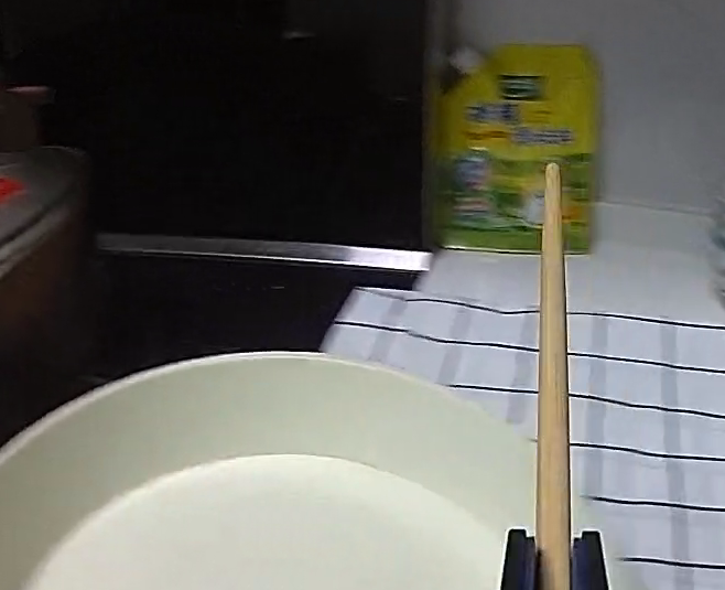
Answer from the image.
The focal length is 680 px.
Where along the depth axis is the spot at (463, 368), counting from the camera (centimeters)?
Approx. 42.3 cm

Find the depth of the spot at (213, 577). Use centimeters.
Approx. 28.2 cm

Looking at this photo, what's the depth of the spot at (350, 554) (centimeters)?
Approx. 28.6 cm

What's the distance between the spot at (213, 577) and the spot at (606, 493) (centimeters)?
Approx. 20.5 cm

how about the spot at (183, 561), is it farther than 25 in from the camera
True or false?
False

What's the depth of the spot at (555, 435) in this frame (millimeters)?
Approx. 136 mm

